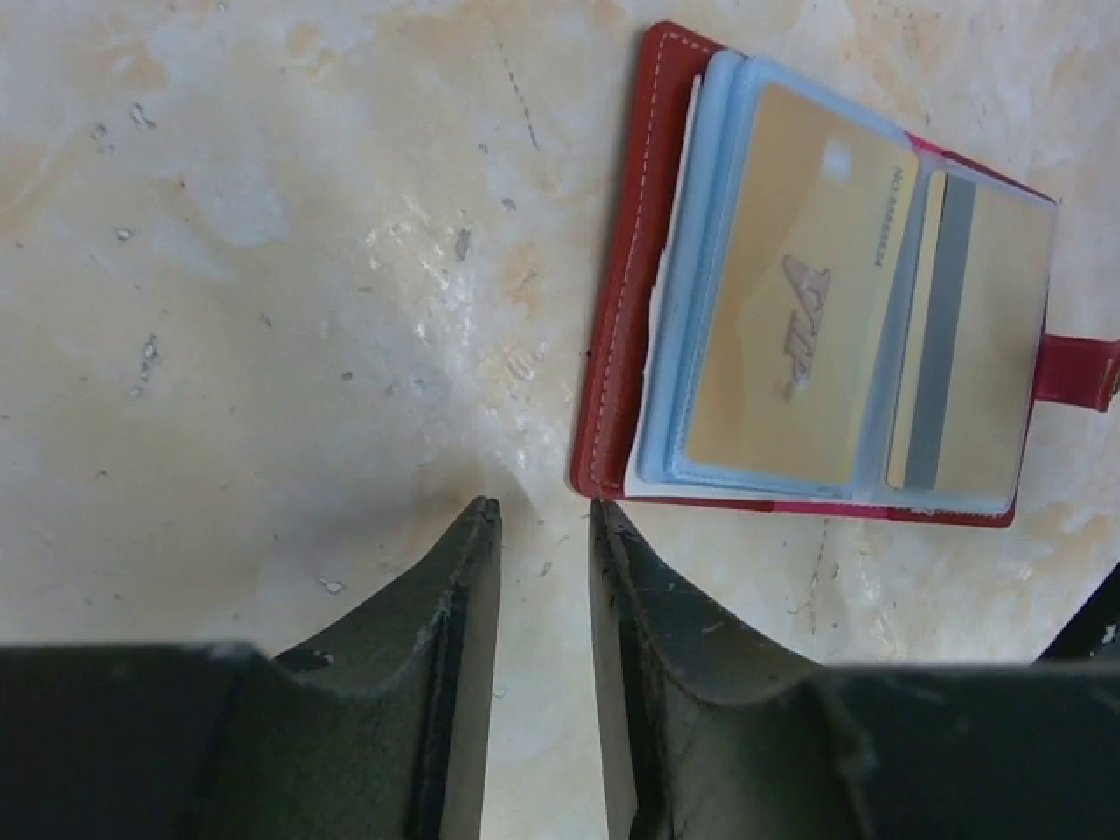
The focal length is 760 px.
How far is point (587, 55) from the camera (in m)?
0.158
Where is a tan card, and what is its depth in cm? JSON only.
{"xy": [832, 175], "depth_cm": 17.8}
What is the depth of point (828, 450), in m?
0.190
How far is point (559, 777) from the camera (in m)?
0.175
